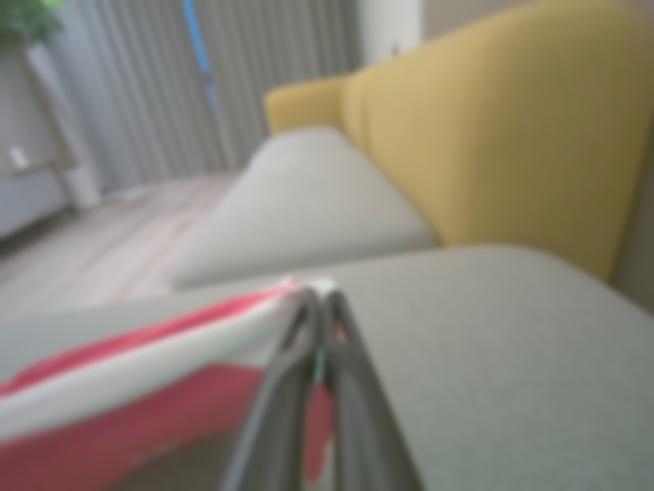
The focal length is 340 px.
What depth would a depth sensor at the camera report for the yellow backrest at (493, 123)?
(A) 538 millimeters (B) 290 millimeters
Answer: A
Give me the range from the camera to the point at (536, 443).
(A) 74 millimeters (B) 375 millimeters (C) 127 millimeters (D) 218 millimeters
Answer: D
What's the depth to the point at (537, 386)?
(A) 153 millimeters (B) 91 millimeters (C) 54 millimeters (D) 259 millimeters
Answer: D
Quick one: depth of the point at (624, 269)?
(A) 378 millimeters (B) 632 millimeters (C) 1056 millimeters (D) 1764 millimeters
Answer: B
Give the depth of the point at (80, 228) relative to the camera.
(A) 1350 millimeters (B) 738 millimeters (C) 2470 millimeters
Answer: C
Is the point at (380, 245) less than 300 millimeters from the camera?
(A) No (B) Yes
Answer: A
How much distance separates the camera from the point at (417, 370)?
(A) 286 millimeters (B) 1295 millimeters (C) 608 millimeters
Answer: A
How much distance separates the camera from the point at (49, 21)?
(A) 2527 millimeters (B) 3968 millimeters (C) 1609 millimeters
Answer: A
